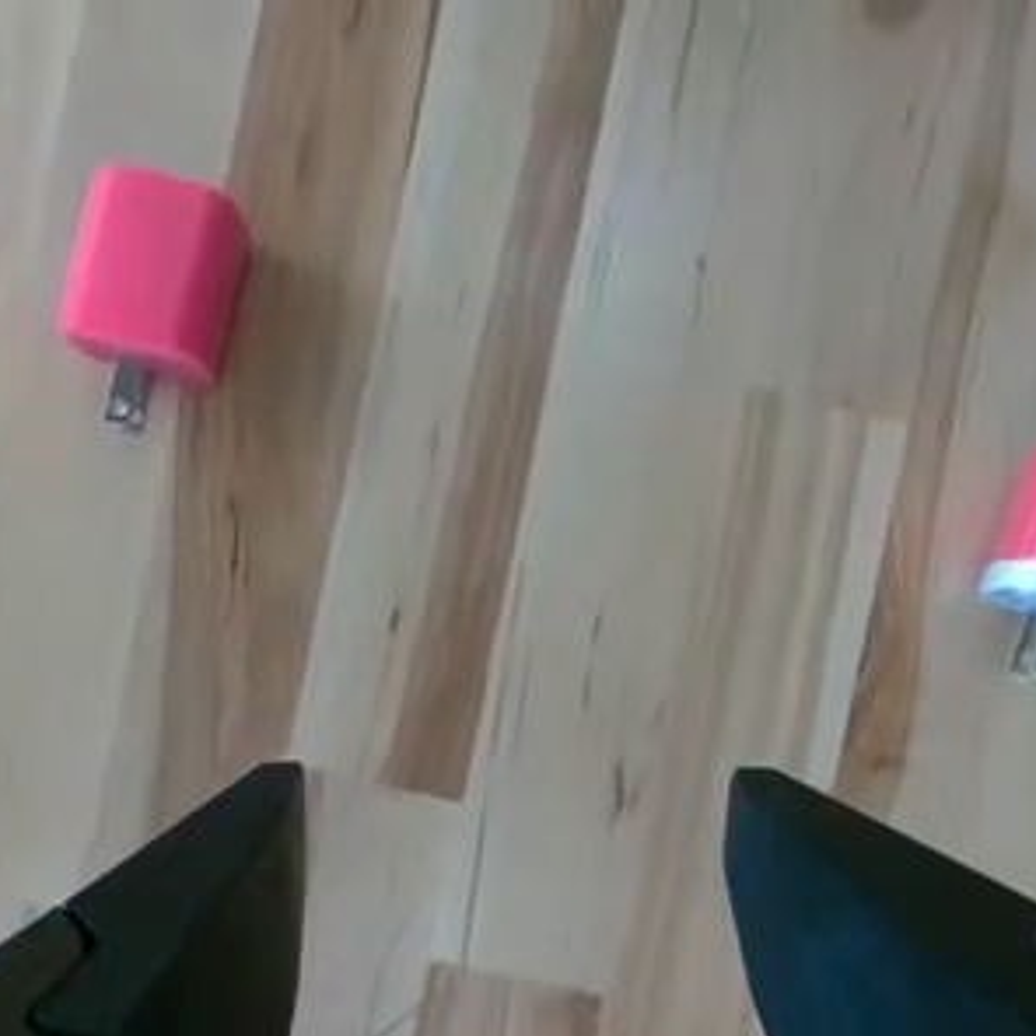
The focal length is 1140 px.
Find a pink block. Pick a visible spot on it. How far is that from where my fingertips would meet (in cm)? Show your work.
Where the fingertips would meet: pixel (514, 837), depth ≈ 11.0 cm
Pink block: pixel (159, 264), depth ≈ 24.7 cm
Forward = object depth - fingertip depth = 24.7 - 11.0 = 13.7 cm
Right of the fingertips ≈ -6.5 cm
Down from the fingertips ≈ -10.1 cm
Total distance = sqrt(forward^2 + right^2 + down^2) = sqrt(13.7^2 + (-6.5)^2 + (-10.1)^2) = 18.2 cm
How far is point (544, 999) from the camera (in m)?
0.277
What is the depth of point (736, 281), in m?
0.275
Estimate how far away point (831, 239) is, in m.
0.275
